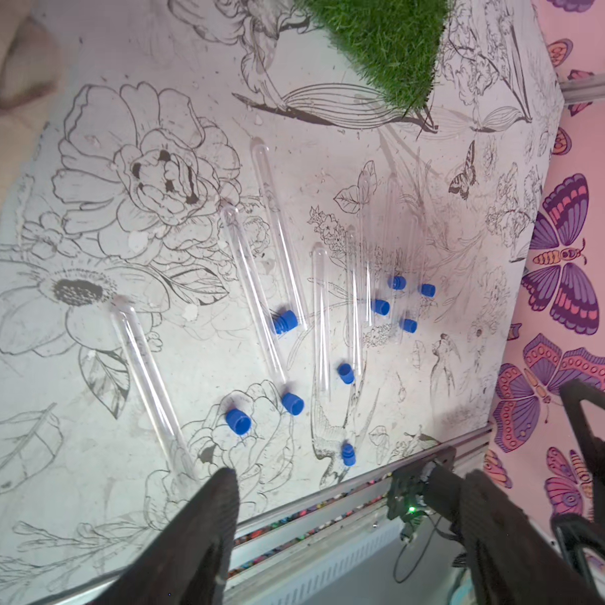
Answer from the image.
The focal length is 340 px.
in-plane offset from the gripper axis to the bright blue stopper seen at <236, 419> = 9.3 centimetres left, 11.7 centimetres down
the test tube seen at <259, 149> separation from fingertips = 23.6 centimetres
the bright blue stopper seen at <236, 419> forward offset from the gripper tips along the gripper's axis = 13.9 centimetres
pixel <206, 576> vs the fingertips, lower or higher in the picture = lower
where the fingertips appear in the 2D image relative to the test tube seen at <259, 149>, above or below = below
